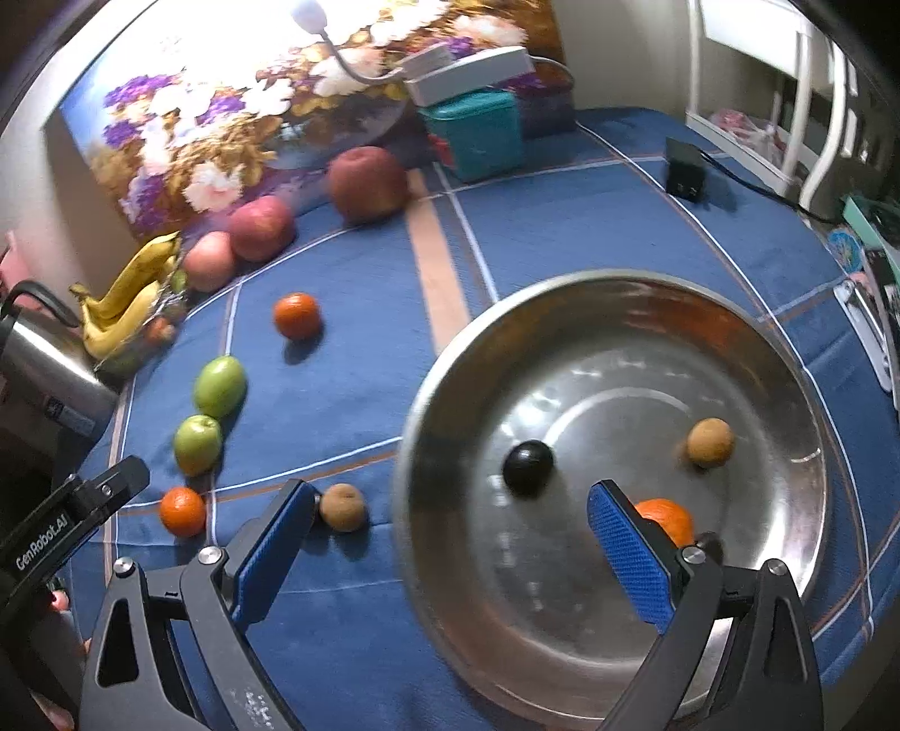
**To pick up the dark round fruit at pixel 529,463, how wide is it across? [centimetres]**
Roughly 2.2 cm.

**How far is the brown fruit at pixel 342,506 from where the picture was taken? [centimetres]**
Roughly 16.4 cm.

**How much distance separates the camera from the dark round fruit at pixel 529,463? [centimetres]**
Roughly 14.7 cm.

